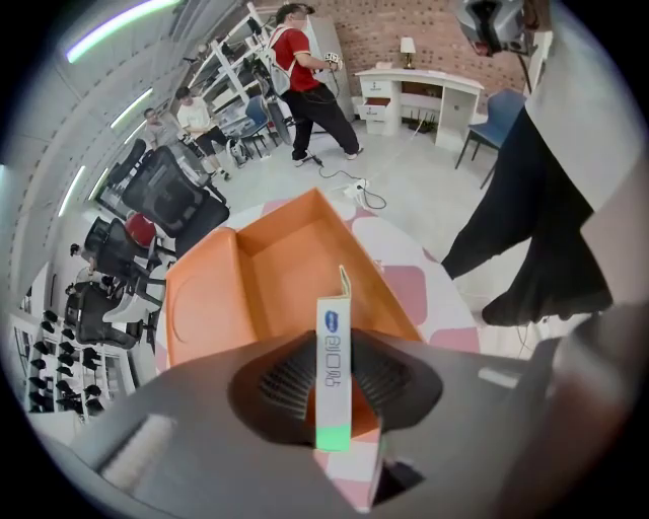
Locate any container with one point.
x=273, y=273
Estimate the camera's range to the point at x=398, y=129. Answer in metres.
1.475
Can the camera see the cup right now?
Nope.
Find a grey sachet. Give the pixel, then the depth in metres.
Not in the image.
